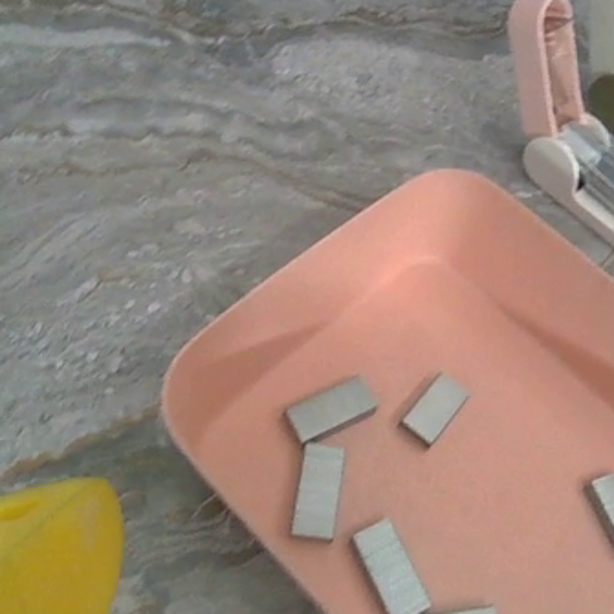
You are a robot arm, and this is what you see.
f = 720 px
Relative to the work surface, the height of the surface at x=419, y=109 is 0.000 metres.
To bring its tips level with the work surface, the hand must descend 0.128 metres.
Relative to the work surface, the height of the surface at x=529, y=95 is 0.035 metres.
